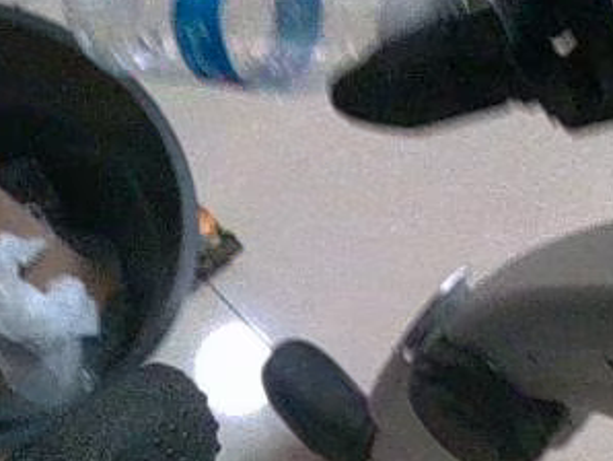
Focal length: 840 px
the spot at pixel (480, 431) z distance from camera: 369 millimeters.
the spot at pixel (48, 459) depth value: 75 millimeters.
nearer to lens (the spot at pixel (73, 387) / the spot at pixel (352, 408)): The spot at pixel (73, 387).
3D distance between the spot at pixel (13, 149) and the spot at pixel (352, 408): 316 millimeters.
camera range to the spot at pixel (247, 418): 670 millimeters.
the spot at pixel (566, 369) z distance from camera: 311 millimeters.
